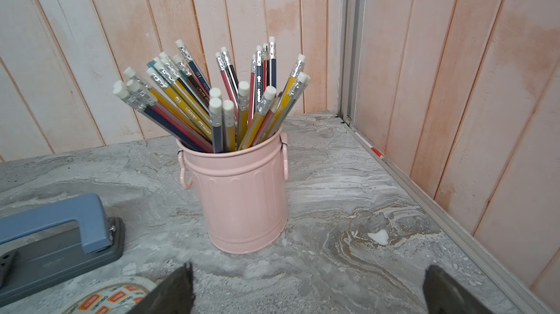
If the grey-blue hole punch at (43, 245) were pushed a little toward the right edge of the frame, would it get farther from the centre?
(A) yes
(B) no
(B) no
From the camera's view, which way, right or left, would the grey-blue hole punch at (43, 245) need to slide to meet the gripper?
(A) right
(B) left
(A) right
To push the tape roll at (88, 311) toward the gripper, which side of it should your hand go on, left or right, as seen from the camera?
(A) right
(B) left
(B) left
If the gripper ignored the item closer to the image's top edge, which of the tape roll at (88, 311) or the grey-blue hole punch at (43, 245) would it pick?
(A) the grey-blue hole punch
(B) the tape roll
(B) the tape roll
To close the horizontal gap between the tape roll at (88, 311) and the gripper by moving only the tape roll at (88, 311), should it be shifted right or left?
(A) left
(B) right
(B) right
